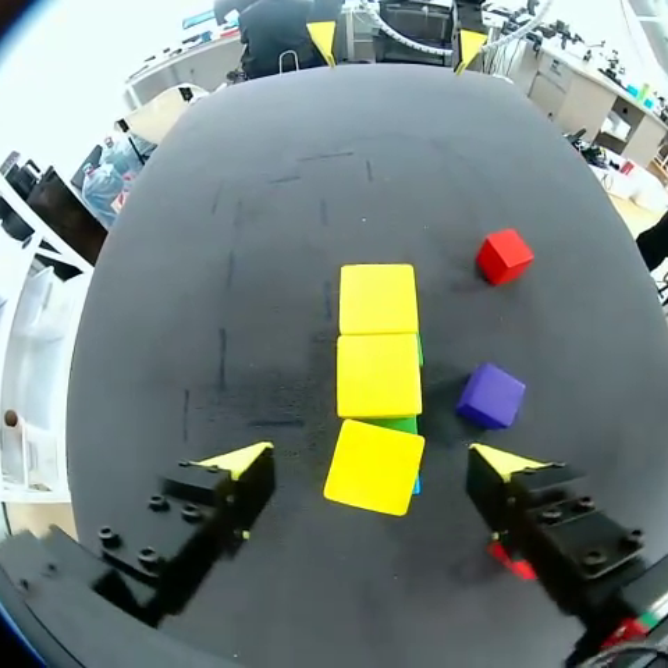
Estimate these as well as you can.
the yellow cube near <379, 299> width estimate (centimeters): 3
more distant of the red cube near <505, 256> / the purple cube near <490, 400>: red cube
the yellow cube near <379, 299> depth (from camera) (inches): 5
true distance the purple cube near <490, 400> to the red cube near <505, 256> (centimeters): 11
